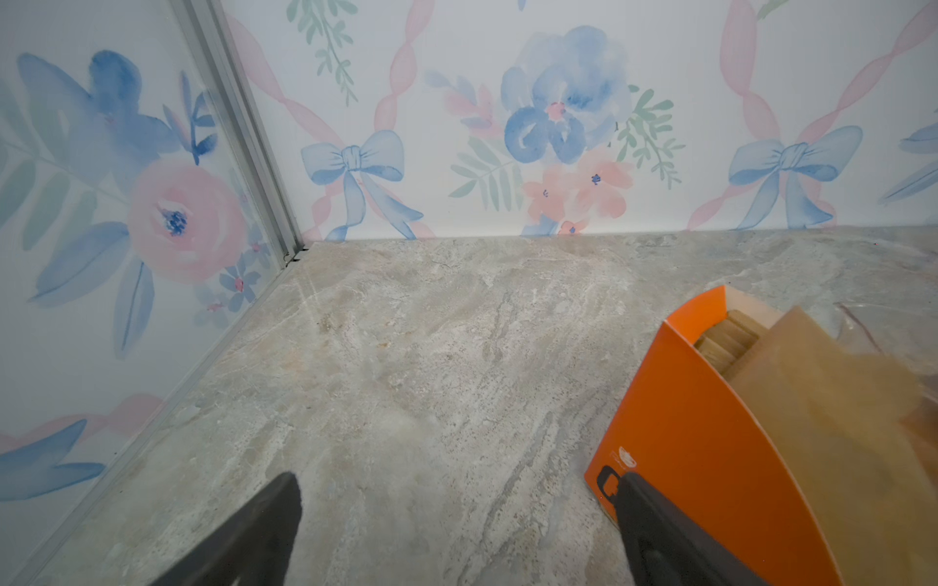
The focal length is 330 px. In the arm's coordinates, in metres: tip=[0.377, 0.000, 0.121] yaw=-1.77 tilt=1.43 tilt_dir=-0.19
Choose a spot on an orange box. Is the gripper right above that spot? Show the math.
Orange box: at (685, 436)
Going straight down, the gripper lands: below the image
Error right in the image ≈ 0.088 m
Error up in the image ≈ 0.029 m
Image right, in the arm's axes = (cos(yaw), sin(yaw)) = (cos(-1.77), sin(-1.77)) = (-0.198, -0.980)
Image up, in the arm's axes = (-sin(yaw), cos(yaw)) = (0.980, -0.198)
Move = error right * image right + error up * image up = 0.088 * (-0.198, -0.980) + 0.029 * (0.980, -0.198) = (0.011, -0.092) m
New position = tip + move = (0.377, 0.000) + (0.011, -0.092) = (0.388, -0.092) m
Length of the move = sqrt(0.011^2 + (-0.092)^2) = 0.093 m
Lined up (within 0.02 m)? 0.093 >= 0.02, so no
